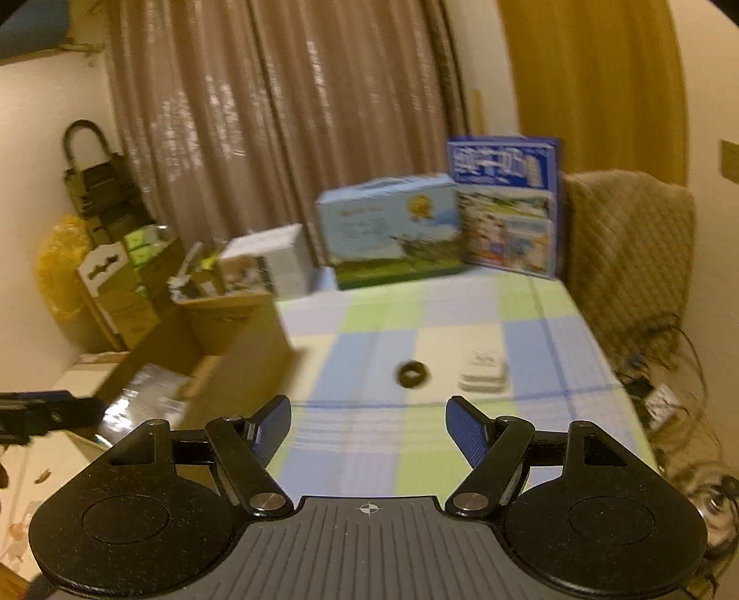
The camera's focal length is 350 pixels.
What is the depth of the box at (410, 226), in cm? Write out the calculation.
Actual size ≈ 27.6 cm
Edge pixels: (325, 239), (459, 219)
Size in pixels = √((459 − 325)² + (239 − 219)²) = 135 px
Distance = focal length × actual size ÷ size in pixels = 350 × 27.6 ÷ 135 = 71.6 cm
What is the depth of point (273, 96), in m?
1.307
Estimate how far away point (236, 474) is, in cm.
6.5
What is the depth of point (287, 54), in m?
1.228
